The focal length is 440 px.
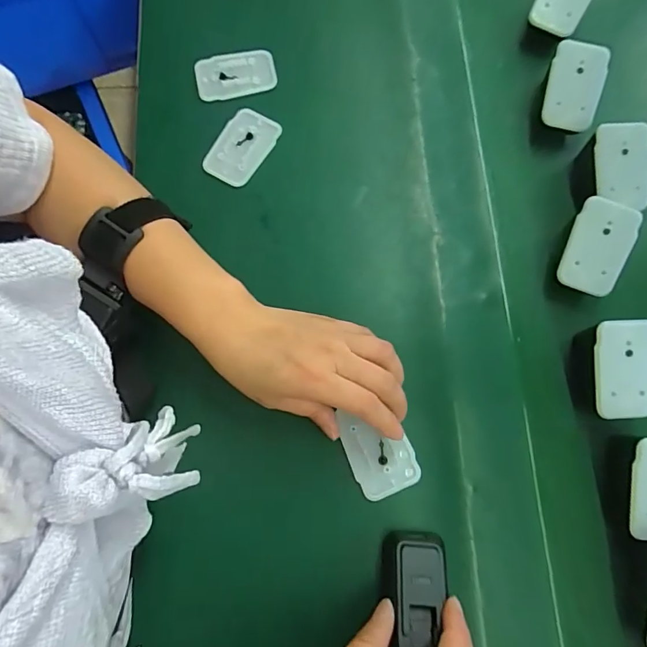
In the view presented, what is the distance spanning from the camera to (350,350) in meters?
0.284

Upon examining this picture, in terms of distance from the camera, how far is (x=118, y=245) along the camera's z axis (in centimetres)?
28.4

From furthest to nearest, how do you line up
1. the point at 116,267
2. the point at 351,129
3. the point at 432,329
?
the point at 351,129, the point at 432,329, the point at 116,267

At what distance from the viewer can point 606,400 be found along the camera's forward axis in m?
0.304

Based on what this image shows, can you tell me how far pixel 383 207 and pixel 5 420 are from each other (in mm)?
288

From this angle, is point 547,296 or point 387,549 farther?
point 547,296

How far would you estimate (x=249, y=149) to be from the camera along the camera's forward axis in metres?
0.371

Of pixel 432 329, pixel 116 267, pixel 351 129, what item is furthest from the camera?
pixel 351 129

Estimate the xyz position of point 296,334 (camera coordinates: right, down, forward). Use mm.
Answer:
(-17, 7, 281)

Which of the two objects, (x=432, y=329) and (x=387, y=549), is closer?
(x=387, y=549)

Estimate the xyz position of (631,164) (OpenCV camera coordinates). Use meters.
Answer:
(0.234, -0.121, 0.331)

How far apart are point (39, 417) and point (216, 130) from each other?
0.946 feet

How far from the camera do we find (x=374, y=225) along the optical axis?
14.01 inches

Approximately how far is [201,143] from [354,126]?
5.19 inches

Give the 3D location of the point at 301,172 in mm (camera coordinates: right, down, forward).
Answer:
(-18, -128, 369)

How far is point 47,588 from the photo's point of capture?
158 millimetres

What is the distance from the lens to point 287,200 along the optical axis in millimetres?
363

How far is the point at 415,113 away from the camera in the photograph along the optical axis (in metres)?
0.371

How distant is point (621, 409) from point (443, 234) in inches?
7.03

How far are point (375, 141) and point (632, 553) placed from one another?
36.1cm

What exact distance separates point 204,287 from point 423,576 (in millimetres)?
231

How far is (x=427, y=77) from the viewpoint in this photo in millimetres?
386
